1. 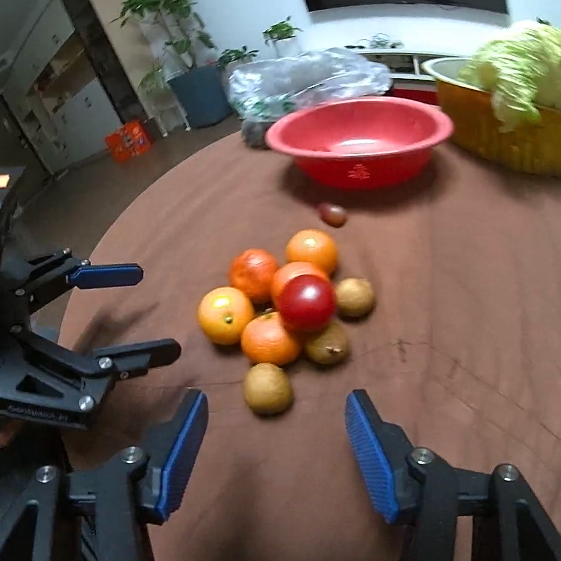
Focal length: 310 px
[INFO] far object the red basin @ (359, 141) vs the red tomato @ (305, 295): the red basin
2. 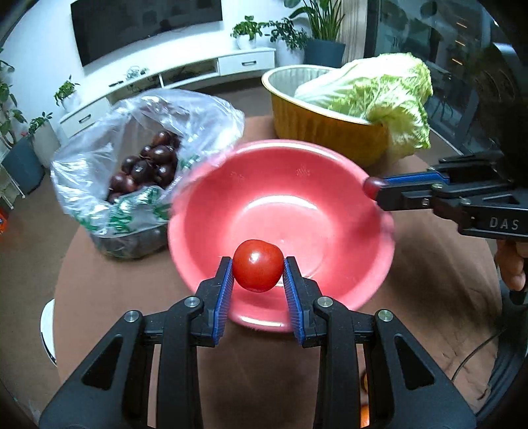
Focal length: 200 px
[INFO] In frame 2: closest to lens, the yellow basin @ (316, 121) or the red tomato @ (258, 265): the red tomato
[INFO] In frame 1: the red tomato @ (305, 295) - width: 3.0 centimeters
